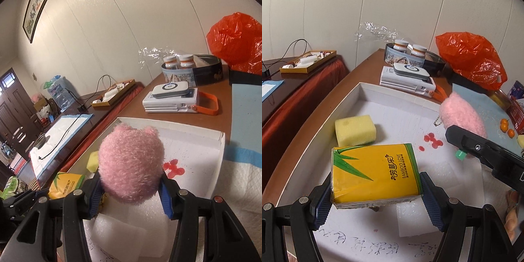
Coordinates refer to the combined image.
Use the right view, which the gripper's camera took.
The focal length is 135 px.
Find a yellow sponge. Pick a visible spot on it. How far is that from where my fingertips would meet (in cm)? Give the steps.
Where the fingertips would meet: pixel (377, 176), depth: about 13.1 cm
Yellow sponge: pixel (355, 130), depth: about 19.3 cm
Forward = object depth - fingertip depth = 19.3 - 13.1 = 6.2 cm
Right of the fingertips: about -3.2 cm
Down from the fingertips: about -5.1 cm
Distance = sqrt(forward^2 + right^2 + down^2) = sqrt(6.2^2 + (-3.2)^2 + (-5.1)^2) = 8.6 cm
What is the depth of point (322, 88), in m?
0.55
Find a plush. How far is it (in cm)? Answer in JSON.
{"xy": [462, 116], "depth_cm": 11.1}
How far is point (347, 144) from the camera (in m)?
0.19
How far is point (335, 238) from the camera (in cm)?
12.5
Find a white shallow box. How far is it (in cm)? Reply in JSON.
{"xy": [397, 92], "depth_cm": 26.1}
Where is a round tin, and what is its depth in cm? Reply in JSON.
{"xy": [407, 55], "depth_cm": 38.6}
